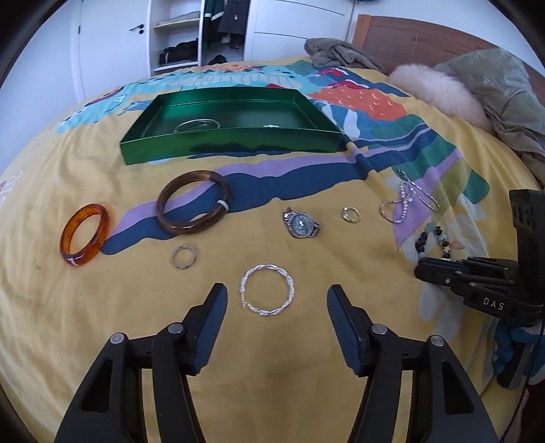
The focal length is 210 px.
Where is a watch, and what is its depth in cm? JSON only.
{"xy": [299, 223], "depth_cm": 19.3}
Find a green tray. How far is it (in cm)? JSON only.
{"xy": [241, 111], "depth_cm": 33.6}
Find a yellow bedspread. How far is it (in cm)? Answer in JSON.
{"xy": [277, 379], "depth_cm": 11.2}
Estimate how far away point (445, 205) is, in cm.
22.3
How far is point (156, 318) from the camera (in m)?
0.125
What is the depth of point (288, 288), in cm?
15.5
